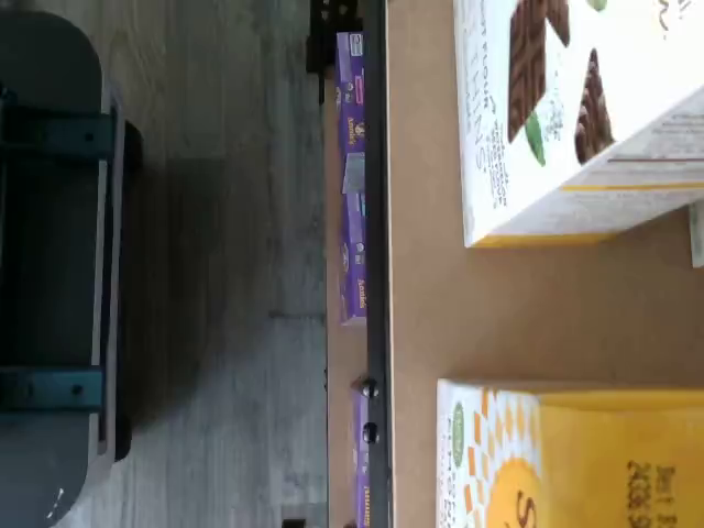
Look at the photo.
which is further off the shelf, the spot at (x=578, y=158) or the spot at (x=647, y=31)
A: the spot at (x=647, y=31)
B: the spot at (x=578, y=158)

A

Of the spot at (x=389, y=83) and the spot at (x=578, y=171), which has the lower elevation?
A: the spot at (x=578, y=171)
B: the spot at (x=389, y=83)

B

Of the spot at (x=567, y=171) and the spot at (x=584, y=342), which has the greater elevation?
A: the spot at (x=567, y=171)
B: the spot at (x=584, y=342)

A

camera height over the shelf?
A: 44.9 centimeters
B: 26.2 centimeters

B

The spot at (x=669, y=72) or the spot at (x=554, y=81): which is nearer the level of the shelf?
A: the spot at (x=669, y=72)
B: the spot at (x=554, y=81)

B

